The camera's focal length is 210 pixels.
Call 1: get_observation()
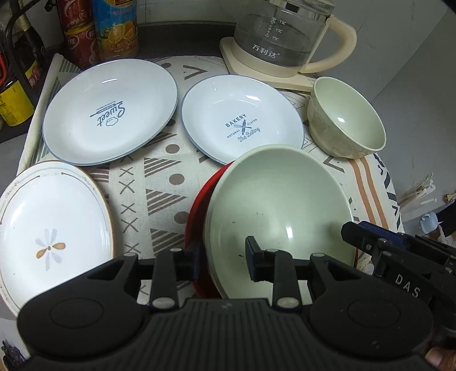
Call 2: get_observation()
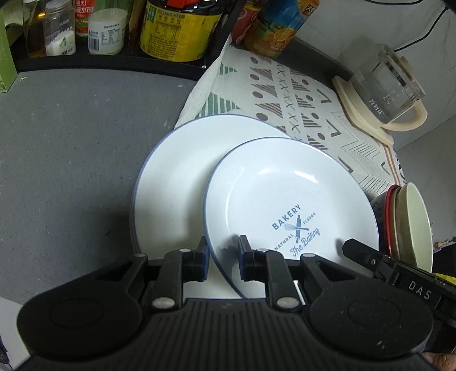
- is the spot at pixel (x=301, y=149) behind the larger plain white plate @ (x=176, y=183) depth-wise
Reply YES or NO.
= YES
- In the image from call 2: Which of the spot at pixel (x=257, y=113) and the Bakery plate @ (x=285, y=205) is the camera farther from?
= spot at pixel (x=257, y=113)
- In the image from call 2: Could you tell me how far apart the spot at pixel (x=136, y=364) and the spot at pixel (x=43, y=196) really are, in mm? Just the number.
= 208
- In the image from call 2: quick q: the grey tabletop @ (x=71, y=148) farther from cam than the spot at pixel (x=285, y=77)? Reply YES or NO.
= NO
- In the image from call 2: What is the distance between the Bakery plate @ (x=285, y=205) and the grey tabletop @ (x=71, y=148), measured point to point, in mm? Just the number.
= 232
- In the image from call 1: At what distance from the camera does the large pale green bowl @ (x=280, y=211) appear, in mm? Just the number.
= 207
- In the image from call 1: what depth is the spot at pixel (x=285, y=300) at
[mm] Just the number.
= 62
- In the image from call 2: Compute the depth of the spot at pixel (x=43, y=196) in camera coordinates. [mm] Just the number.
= 157
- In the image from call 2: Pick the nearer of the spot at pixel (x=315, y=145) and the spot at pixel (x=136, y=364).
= spot at pixel (x=136, y=364)
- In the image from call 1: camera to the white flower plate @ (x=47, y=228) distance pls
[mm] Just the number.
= 193
